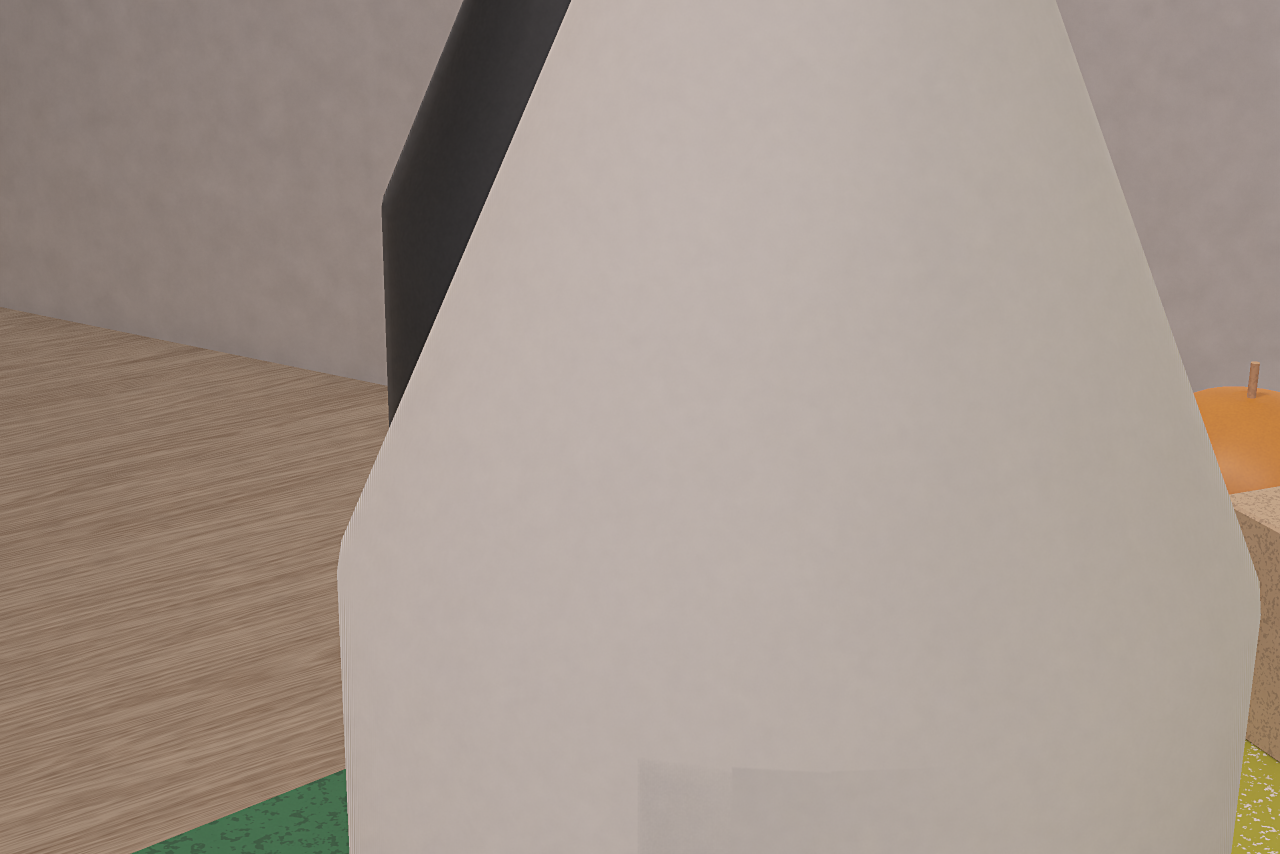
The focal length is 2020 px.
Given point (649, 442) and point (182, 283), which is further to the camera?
point (182, 283)

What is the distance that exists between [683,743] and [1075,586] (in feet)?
0.096

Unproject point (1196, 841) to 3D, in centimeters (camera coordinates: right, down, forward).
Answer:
(4.2, 3.1, 15.1)

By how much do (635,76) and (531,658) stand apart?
0.136 feet

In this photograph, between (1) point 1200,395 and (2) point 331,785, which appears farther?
(1) point 1200,395

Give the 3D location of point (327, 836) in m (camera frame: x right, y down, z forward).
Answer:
(-0.063, 0.083, 0.408)

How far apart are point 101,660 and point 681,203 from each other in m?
2.426

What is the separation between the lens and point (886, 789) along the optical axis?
0.135m

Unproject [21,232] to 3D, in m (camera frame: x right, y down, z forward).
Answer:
(-1.160, -0.365, 3.785)

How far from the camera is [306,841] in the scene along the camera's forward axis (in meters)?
0.406

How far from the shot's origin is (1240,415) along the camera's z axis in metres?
0.559

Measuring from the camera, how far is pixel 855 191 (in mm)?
137

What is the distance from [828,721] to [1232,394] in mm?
465

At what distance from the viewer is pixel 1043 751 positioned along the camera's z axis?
0.137 meters

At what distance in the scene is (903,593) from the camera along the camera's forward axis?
135mm

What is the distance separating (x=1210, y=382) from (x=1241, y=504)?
2295 millimetres

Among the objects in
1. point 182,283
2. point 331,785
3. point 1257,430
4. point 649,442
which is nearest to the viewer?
point 649,442

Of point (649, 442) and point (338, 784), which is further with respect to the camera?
point (338, 784)

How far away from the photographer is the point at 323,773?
2.201 metres

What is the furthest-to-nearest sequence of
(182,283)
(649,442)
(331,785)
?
(182,283) → (331,785) → (649,442)

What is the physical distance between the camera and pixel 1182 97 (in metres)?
2.634

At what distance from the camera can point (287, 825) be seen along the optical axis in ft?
1.351
